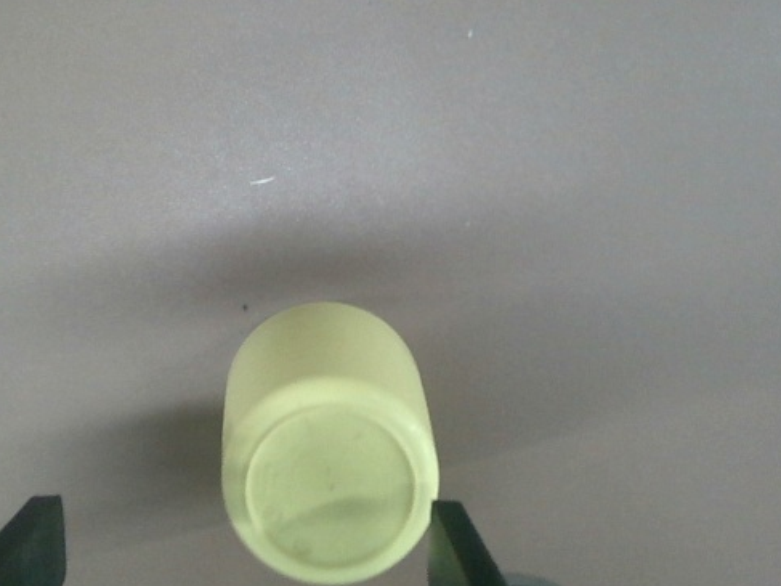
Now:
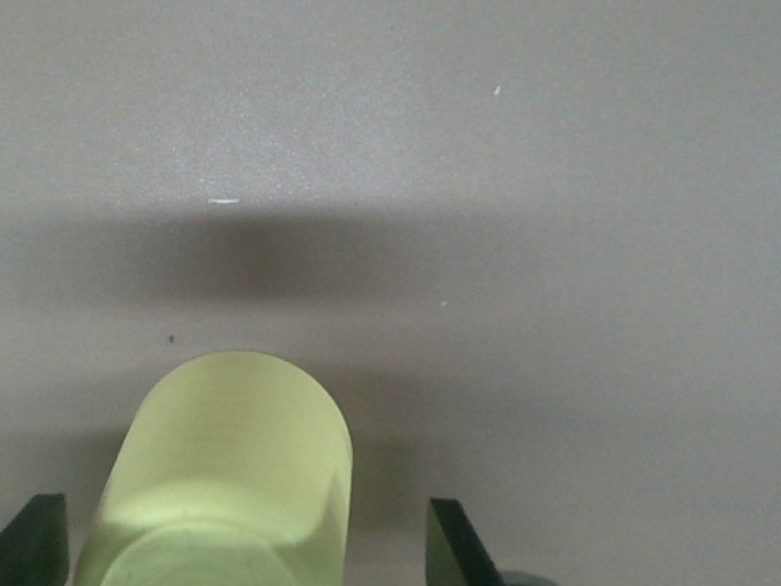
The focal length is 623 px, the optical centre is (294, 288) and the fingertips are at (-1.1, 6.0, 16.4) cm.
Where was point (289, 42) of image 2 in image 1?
[287, 37]
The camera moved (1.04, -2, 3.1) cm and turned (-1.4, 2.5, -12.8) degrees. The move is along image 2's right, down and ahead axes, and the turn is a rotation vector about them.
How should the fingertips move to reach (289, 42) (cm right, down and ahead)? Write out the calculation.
Match in image 1: (287, 37)
Lens distortion: small
Corrected for the turn = (287, 37) rotated by (1.4, -2.5, 12.8) degrees = (318, 21)
Disparity in x = 318 − 289 = 29 px
Pixels from centre = 318 − 294 = 24 px
Depth = (focal length × move right − pixels from centre × move ahead) / disparity = (623 × 1.04 − 24 × 3.1) / 29 = (647.92 − 74.4) / 29 = 573.52 / 29 = 19.8 cm
Right of the camera = (x − centre x) × depth / focal length = (289 − 294) × 19.8 / 623 = -0.2 cm
Down from the camera = (y − centre y) × depth / focal length = (42 − 288) × 19.8 / 623 = -7.8 cm
Offset = (right, down, depth) − fingertips = (-0.2, -7.8, 19.8) − (-1.1, 6.0, 16.4) = (0.9, -13.8, 3.4) cm
Is that point where the fingertips would close? no
